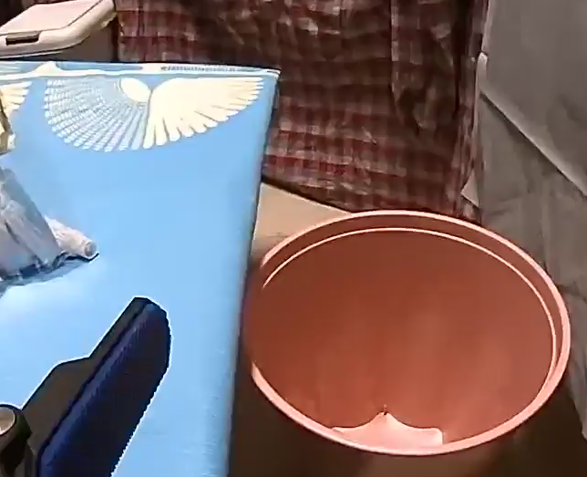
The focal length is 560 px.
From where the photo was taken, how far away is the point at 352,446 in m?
0.320

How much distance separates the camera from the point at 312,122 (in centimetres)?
94.0

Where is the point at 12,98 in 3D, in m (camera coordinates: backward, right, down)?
(-0.616, -0.354, -0.155)

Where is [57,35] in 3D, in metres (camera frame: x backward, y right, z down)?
(-0.783, -0.381, -0.298)

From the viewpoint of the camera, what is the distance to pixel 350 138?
0.909 metres

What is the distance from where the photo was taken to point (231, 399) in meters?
0.302

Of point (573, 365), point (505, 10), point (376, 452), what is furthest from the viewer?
point (505, 10)

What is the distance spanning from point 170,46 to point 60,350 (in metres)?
0.801

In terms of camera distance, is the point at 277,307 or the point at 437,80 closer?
the point at 277,307

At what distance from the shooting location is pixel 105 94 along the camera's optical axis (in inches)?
24.52

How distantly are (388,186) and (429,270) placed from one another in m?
0.404

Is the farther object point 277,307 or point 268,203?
point 268,203

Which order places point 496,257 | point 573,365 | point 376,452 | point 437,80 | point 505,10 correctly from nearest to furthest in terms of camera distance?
point 376,452, point 573,365, point 496,257, point 505,10, point 437,80

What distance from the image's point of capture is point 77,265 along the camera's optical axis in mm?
385

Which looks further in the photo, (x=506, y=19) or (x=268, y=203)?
(x=268, y=203)

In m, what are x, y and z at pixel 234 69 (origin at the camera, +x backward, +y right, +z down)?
(-0.666, -0.076, -0.204)

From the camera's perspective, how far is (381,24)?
0.740 metres

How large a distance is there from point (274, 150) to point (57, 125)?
0.490 metres

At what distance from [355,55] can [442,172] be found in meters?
0.221

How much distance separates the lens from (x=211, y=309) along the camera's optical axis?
34.8 centimetres

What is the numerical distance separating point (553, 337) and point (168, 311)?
0.278m

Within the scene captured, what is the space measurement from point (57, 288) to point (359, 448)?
0.224m

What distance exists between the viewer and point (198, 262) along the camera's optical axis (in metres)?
0.385
